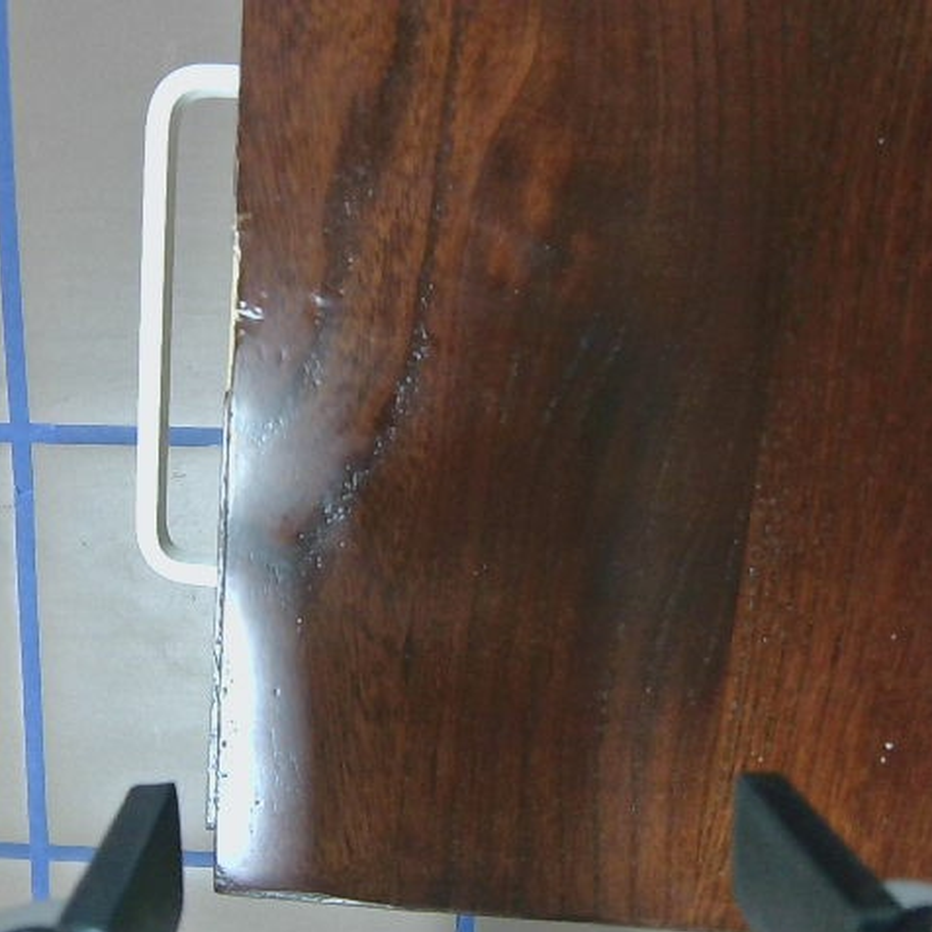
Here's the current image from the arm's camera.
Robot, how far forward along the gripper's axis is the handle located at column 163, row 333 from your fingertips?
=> 0.148 m
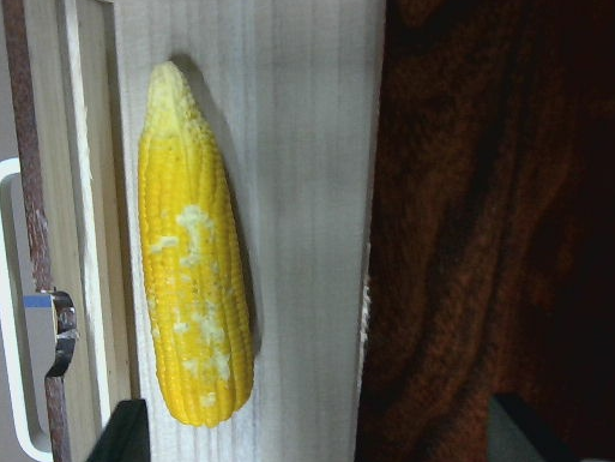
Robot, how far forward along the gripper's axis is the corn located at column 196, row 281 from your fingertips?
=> 0.092 m
